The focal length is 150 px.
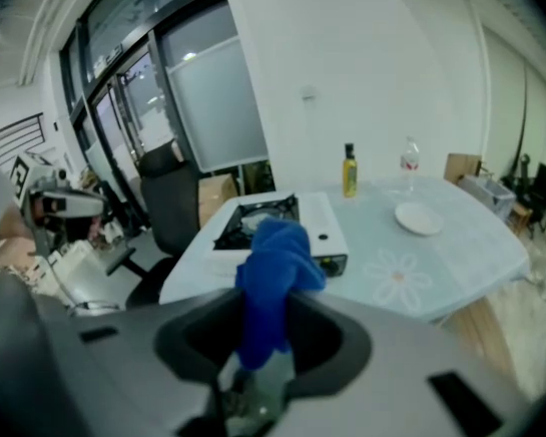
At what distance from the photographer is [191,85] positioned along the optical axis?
112.7 centimetres

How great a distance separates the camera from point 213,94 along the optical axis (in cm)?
118.6

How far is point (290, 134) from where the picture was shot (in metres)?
1.064

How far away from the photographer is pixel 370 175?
1142 millimetres

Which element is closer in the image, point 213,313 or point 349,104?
point 213,313

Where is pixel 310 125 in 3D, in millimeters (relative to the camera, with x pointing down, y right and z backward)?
(-692, 285, -1004)

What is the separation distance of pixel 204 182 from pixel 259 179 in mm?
1214

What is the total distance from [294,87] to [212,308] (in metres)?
1.273

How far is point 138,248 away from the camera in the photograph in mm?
1976

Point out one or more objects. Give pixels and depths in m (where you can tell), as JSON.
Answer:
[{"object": "pale counter", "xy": [444, 262]}, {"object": "clear bottle", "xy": [408, 165]}, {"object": "yellow bottle", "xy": [350, 172], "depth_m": 0.515}, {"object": "stove", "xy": [318, 221], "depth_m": 0.355}, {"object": "blue cloth", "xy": [275, 269], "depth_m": 0.098}, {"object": "white plate", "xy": [418, 220]}]

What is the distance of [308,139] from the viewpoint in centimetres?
106.7

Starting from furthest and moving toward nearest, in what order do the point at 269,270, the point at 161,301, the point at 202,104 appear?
1. the point at 202,104
2. the point at 161,301
3. the point at 269,270

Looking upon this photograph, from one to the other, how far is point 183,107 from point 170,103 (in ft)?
0.503

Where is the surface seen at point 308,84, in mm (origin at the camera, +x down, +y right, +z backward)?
(-940, 261, -833)

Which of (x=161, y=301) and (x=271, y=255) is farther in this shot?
(x=161, y=301)

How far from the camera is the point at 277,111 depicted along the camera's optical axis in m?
0.977

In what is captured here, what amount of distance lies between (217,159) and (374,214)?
166.6 centimetres

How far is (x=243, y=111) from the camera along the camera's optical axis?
4.167 feet
